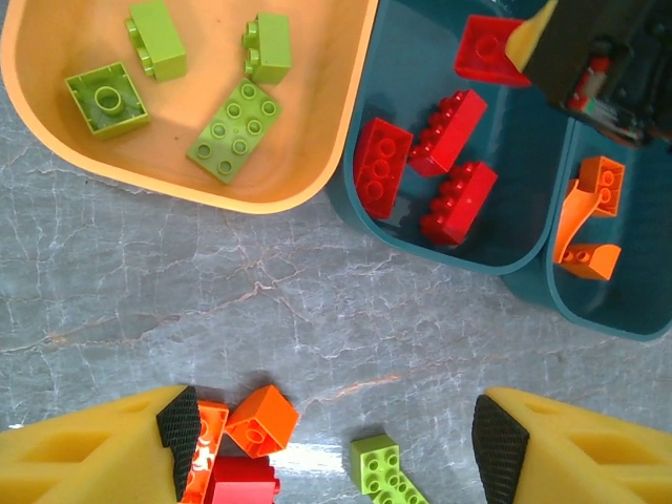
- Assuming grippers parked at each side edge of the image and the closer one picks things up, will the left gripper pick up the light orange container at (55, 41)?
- Yes.
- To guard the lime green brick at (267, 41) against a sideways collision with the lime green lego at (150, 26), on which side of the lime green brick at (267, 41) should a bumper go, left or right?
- Left.
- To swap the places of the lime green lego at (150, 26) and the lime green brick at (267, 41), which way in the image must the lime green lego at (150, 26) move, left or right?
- Right.
